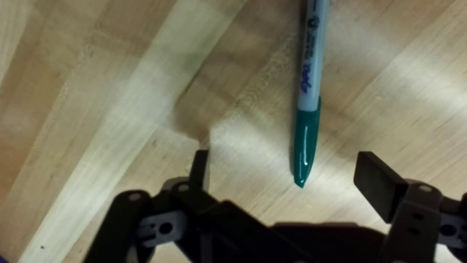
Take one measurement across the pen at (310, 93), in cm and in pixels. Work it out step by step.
Physical size ≈ 1.1 cm
Edges: (298, 92), (319, 94)
Size in the image = sqrt((319 - 298)^2 + (94 - 92)^2) = 21 px
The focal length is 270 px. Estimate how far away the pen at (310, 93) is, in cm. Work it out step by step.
Depth = focal length * physical size / size in the image = 270 * 1.1 / 21 = 14.1 cm
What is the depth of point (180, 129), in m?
0.155
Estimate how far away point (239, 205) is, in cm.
18.1
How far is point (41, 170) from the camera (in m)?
0.165
